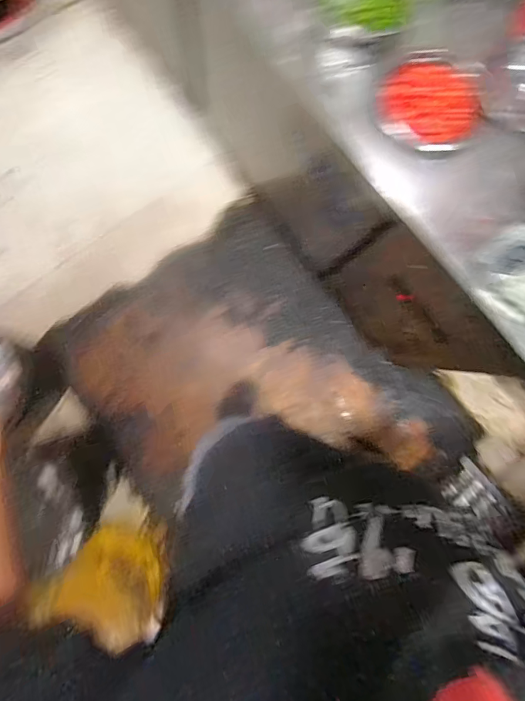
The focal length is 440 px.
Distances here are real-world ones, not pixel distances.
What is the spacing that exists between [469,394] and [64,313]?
1.321 m

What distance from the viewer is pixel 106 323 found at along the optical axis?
1.465 m

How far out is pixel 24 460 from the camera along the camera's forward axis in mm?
1143

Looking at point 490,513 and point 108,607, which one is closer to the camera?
point 108,607

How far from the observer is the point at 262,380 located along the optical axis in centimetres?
150.3

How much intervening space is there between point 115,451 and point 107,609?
39.6 cm

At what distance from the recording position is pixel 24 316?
136.6 cm

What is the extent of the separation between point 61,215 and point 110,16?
0.684 meters

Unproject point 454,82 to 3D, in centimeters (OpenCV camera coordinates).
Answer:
(29.4, -41.0, 62.2)

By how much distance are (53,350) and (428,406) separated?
1.197m

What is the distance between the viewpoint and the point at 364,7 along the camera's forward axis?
1.976 feet

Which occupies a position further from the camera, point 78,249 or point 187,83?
point 78,249

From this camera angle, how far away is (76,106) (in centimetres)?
138.3

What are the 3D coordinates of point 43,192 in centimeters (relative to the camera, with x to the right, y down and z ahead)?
(-77.9, -56.5, 147.1)

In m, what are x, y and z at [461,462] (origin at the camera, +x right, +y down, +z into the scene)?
(0.617, 0.326, 1.504)

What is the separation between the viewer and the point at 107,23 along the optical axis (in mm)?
1264

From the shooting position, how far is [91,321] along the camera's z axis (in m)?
1.445

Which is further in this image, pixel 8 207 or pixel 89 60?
pixel 8 207

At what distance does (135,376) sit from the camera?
148.1 cm

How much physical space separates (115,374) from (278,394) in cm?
53.3

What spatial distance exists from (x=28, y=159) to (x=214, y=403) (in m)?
1.063
